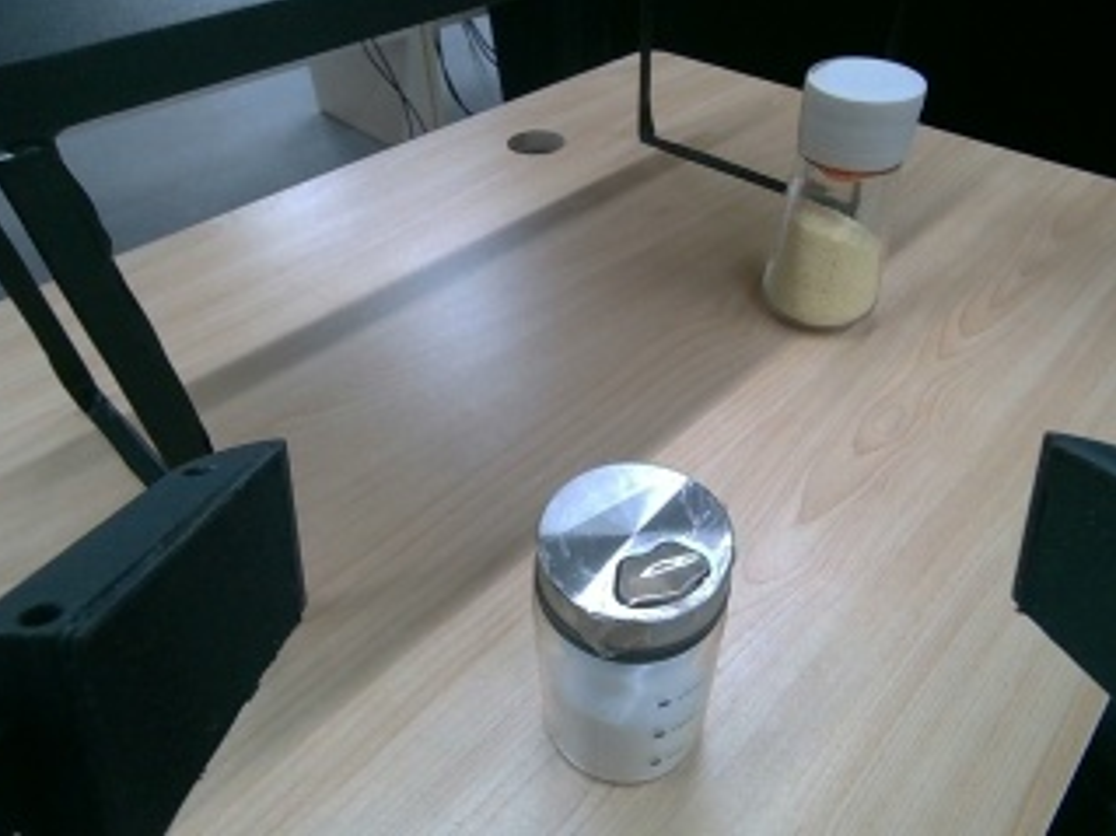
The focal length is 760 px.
- How far should the jaws open to grab the white-lidded jar @ (862, 92)?
A) 6 cm
B) 3 cm
- A) 6 cm
- What size is the white-lidded jar @ (862, 92) along its longest edge?
A) 18 cm
B) 10 cm
- A) 18 cm
- Any idea how far the silver lid @ (634, 529) is from the white-lidded jar @ (862, 92)?
A) 24 cm
B) 12 cm
C) 35 cm
D) 17 cm
- C) 35 cm
- Could you estimate how far the silver lid @ (634, 529) is from the camera?
A) 27 cm
B) 50 cm
- A) 27 cm
